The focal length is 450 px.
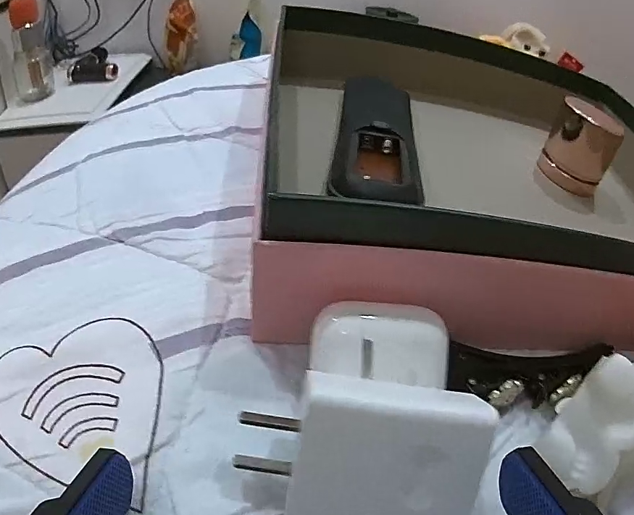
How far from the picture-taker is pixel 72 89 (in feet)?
2.882

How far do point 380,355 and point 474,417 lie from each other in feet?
0.110

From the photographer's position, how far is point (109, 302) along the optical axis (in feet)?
0.481

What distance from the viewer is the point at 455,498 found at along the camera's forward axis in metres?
0.098

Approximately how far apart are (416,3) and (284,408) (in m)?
1.143

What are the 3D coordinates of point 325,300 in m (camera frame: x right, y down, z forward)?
(0.003, 0.013, 0.136)

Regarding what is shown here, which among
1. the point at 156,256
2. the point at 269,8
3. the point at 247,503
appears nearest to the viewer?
the point at 247,503

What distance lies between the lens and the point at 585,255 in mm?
129

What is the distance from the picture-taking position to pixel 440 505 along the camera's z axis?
0.099 metres

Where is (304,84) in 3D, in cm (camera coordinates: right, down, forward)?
(-0.8, -12.3, 29.9)

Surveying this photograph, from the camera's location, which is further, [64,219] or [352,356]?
[64,219]

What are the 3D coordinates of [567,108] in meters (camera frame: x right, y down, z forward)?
(0.155, -0.099, 0.237)

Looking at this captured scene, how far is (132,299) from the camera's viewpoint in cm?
14.9

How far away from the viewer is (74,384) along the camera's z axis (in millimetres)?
122

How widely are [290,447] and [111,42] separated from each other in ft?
4.064

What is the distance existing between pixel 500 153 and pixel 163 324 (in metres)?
0.232

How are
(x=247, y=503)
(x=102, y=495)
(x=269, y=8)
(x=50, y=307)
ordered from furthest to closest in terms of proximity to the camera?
(x=269, y=8)
(x=50, y=307)
(x=247, y=503)
(x=102, y=495)

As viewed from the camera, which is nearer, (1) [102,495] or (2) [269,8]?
(1) [102,495]

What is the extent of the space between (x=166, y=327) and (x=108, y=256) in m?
0.044

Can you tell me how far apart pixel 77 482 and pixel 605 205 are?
0.316 m

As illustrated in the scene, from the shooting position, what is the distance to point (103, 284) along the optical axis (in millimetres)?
152

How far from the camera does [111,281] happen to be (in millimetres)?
154
